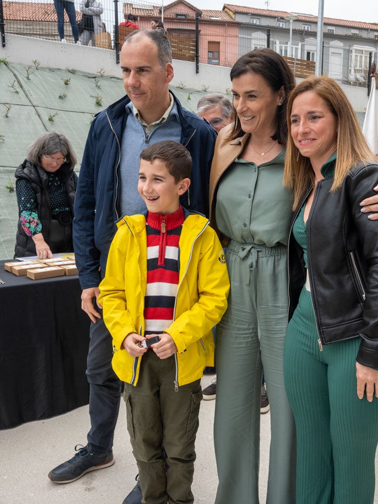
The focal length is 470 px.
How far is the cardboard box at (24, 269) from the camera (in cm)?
278.7
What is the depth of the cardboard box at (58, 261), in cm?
297.1
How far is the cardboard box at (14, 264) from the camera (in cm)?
291.2
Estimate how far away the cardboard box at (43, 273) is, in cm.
272.1
